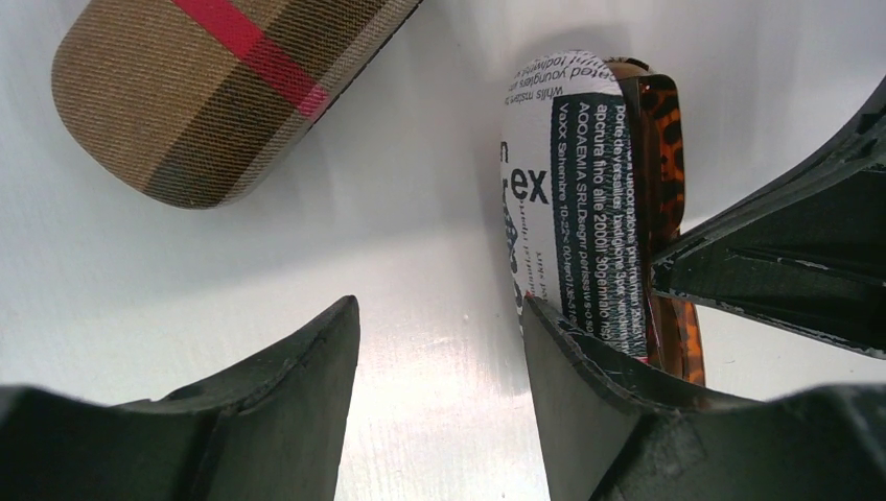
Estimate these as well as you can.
- L/R of the plaid case at (197,80) w.r.t. gripper: left
- viewer distance to the plaid case at (197,80): 11.8 cm
